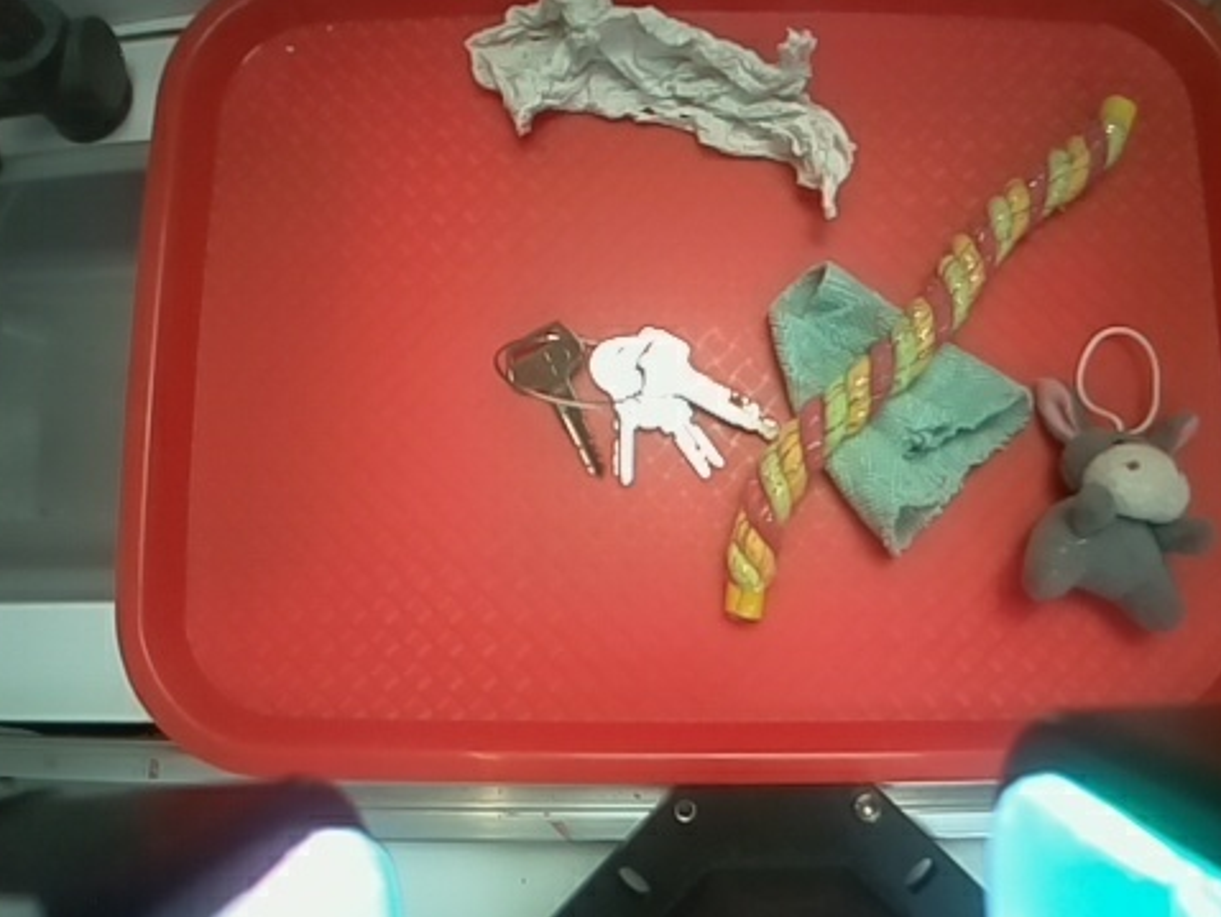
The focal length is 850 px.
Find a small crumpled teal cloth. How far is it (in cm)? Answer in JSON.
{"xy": [905, 440], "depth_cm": 28.0}
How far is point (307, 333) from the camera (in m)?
0.30
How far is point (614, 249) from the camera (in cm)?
30.3
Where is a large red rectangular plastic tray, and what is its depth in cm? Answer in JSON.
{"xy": [381, 632], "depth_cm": 28.9}
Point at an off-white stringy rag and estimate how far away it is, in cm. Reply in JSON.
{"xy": [665, 70], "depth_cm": 30.1}
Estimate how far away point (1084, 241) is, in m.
0.31
